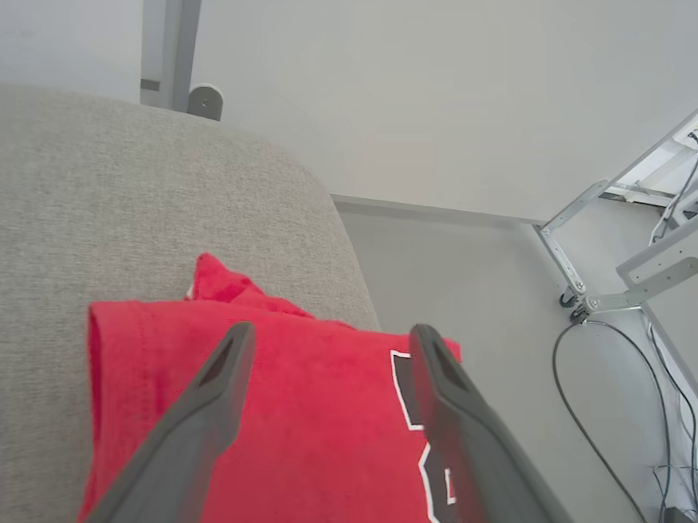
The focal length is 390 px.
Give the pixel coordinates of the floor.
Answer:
(477, 299)

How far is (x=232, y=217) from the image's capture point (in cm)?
28.6

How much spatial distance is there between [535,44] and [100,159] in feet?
2.158

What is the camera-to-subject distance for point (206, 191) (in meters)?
0.290

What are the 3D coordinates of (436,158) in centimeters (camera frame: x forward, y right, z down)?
(77.5, 16.8, -19.9)

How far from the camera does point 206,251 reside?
0.253 m

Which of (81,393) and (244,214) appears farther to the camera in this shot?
(244,214)

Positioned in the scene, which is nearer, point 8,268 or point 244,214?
point 8,268

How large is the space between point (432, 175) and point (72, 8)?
63.6 cm

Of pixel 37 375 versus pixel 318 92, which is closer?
pixel 37 375

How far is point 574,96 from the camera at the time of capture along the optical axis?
2.391 feet

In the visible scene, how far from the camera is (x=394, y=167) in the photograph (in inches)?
30.03

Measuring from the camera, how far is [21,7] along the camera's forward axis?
1.063 ft

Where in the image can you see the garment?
(327, 442)

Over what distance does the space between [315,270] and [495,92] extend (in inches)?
22.20

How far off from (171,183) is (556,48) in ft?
2.152

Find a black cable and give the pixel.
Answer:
[582,426]

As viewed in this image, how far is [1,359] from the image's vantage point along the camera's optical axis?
16.3cm

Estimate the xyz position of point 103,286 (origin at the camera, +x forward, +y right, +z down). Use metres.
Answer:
(0.206, -0.135, 0.014)

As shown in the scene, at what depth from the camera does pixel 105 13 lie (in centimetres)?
35.8
